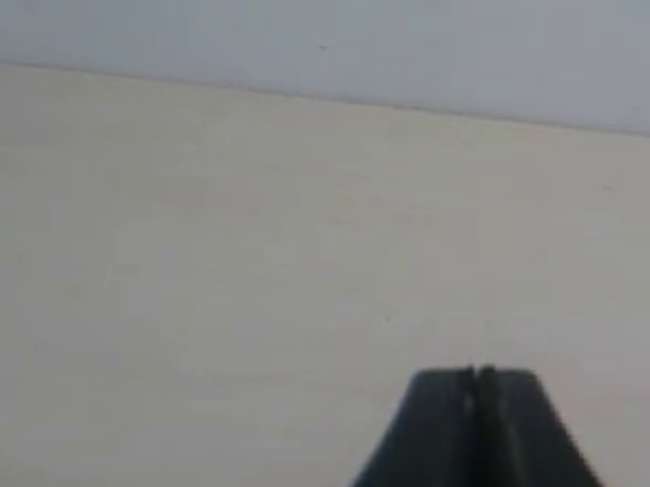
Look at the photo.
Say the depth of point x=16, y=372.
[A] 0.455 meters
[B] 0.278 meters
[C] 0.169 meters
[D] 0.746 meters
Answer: A
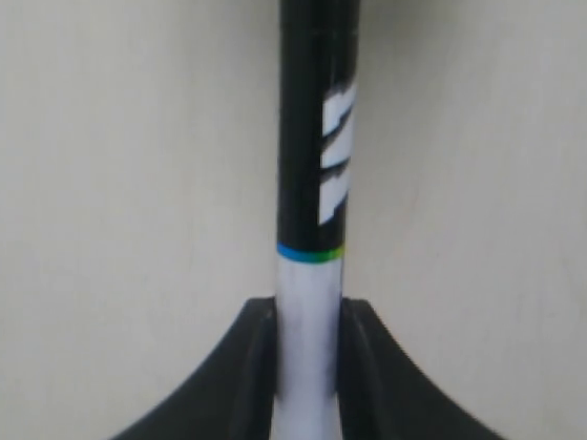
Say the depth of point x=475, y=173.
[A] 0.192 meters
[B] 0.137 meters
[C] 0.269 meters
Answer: B
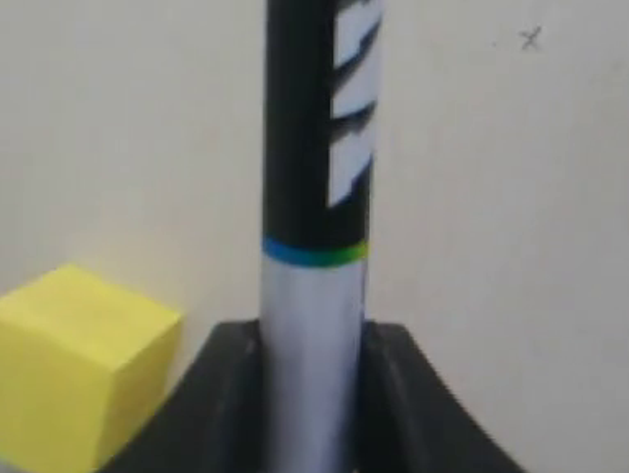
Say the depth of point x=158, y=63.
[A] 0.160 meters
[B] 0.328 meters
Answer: B
